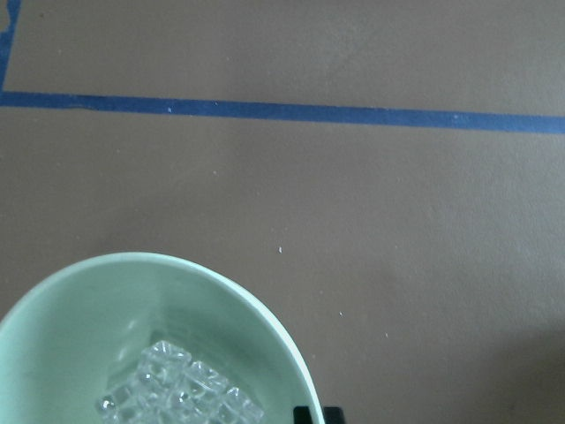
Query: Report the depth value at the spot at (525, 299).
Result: Close to 21.2cm.
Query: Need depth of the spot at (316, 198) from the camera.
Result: Around 22.8cm.
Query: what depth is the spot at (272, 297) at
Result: Looks like 22.0cm.
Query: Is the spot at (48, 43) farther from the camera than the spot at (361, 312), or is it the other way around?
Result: The spot at (48, 43) is further.
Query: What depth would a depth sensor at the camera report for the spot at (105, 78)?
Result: The camera is 24.9cm from the spot at (105, 78).
